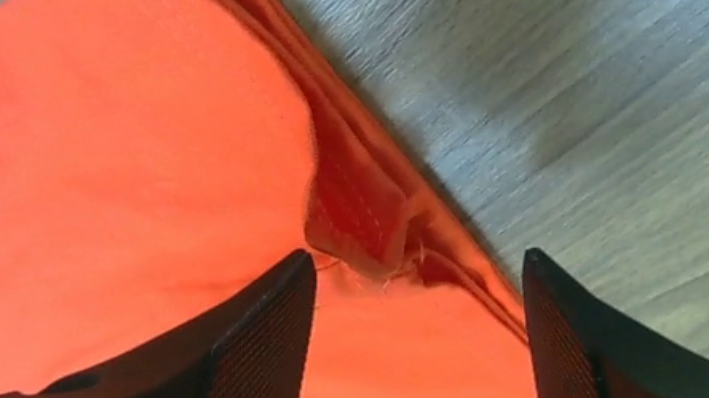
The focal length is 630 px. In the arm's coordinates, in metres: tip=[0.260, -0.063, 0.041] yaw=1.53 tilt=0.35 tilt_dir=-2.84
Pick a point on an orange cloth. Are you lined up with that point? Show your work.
Orange cloth: pixel (142, 136)
Going straight down, the gripper lands at: (429, 203)
Error right in the image: about -0.080 m
Error up in the image: about 0.016 m
Image right, in the arm's axes = (cos(yaw), sin(yaw)) = (cos(1.53), sin(1.53)) = (0.041, 0.999)
Image up, in the arm's axes = (-sin(yaw), cos(yaw)) = (-0.999, 0.041)
Move = error right * image right + error up * image up = -0.080 * (0.041, 0.999) + 0.016 * (-0.999, 0.041) = (-0.019, -0.079) m
Goal = tip + move = (0.260, -0.063) + (-0.019, -0.079) = (0.241, -0.142) m
Distance to move = sqrt((-0.019)^2 + (-0.079)^2) = 0.081 m
Lined up (within 0.02 m)? 0.081 >= 0.02, so no
